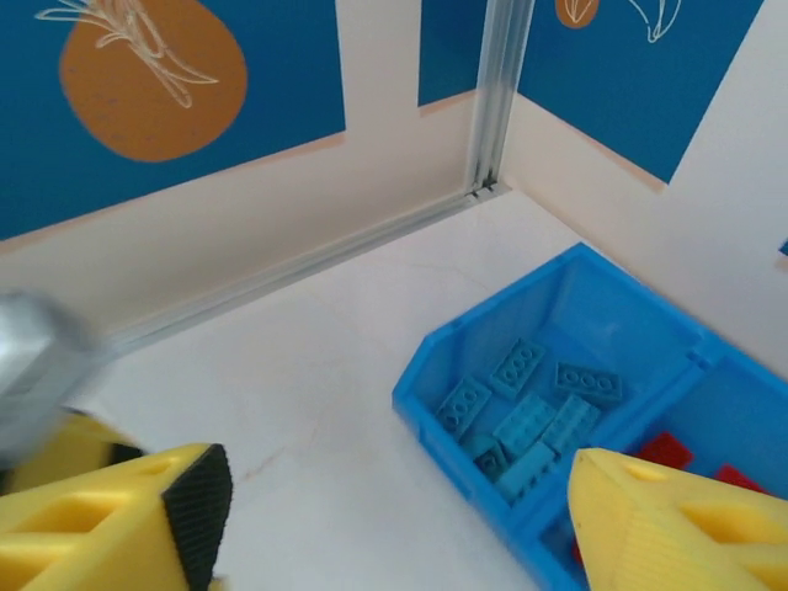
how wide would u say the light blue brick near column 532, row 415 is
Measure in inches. ~1.3 inches
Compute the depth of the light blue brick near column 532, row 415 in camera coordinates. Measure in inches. ~18.0 inches
